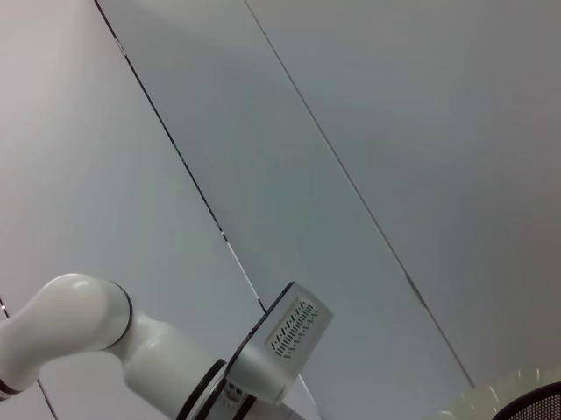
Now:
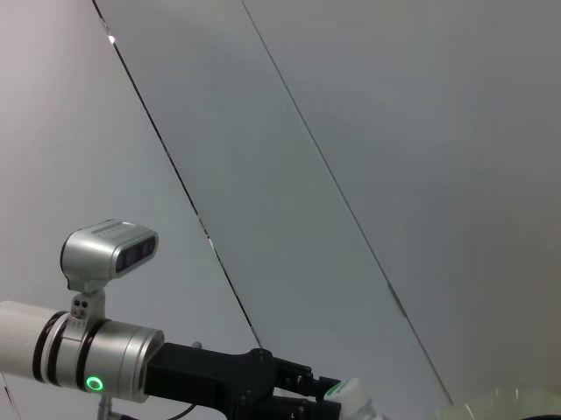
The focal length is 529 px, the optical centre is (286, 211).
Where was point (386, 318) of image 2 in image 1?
[405, 308]
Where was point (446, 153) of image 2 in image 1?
[459, 145]
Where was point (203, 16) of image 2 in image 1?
[215, 24]
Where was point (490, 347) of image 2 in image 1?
[509, 330]
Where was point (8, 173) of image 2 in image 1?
[31, 184]
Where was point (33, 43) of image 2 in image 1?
[48, 57]
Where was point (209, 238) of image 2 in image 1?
[227, 241]
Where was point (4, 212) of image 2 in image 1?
[30, 222]
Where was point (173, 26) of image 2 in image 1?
[184, 36]
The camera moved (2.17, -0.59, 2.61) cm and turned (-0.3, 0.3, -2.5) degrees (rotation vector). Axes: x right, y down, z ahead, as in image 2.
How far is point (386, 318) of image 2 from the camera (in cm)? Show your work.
In image 1: (405, 308)
Lens distortion: small
Corrected for the turn = (405, 308) rotated by (0.3, -0.3, 2.5) degrees = (398, 310)
Shift in x = 398 - 386 = 12 px
Pixels from centre = 398 - 286 = 112 px
Depth = (focal length · move right - pixels from centre · move ahead) / shift = (529 · 2.17 - 112 · 2.61) / 12 = (1147.93 - 292.32) / 12 = 855.61 / 12 = 71.3 cm
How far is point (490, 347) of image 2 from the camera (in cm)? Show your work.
In image 1: (509, 330)
Lens distortion: small
Corrected for the turn = (509, 330) rotated by (0.3, -0.3, 2.5) degrees = (500, 336)
Shift in y = 336 - 347 = -11 px
Pixels from centre = 336 - 211 = 125 px
Depth = (focal length · move down - pixels from centre · move ahead) / shift = (529 · (-0.59) - 125 · 2.61) / (-11) = (-312.11 - 326.25) / (-11) = -638.36 / (-11) = 58.0 cm
